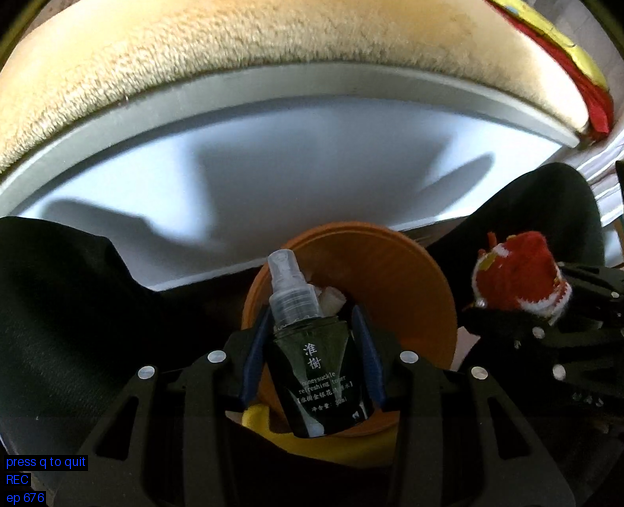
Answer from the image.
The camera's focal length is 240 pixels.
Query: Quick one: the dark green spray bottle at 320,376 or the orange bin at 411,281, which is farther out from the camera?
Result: orange bin
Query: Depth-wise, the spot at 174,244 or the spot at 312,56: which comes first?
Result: spot at 312,56
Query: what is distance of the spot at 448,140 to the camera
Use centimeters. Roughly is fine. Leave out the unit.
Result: 20
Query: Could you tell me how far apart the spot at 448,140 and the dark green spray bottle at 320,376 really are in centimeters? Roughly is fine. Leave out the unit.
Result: 24
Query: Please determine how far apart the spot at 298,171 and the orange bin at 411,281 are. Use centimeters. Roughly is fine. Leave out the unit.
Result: 20
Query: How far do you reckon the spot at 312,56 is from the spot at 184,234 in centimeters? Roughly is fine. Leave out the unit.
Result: 22
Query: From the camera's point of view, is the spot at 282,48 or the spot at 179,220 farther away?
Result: spot at 179,220
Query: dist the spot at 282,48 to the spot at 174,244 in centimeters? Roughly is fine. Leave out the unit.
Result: 25
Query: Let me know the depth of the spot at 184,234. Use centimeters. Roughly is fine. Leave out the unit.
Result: 24
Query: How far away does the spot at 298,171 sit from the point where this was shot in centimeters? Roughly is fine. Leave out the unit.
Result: 20
